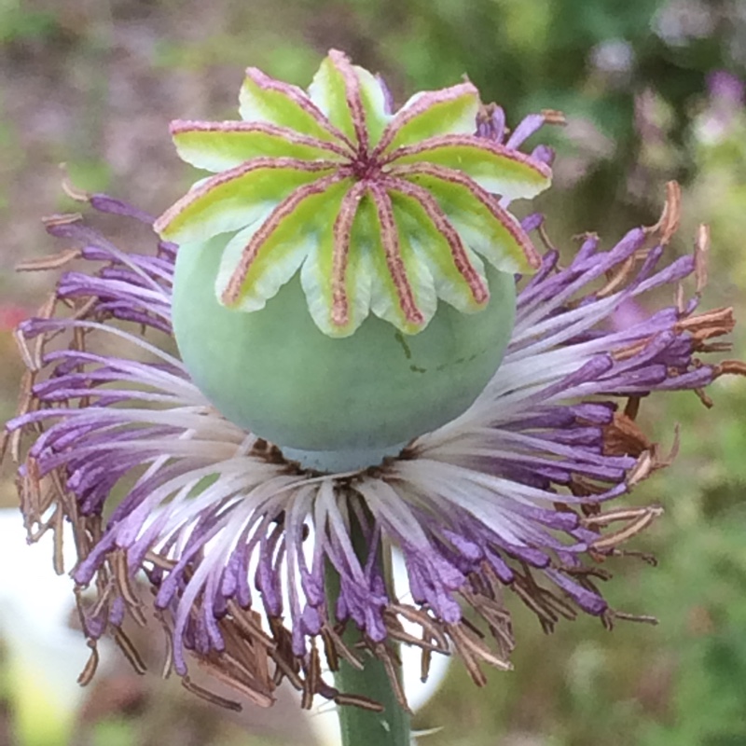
(1) Distance of the green seed capsule from the lens, in centimetres? Round it. Write numbers in words.
Solution: Eleven centimetres
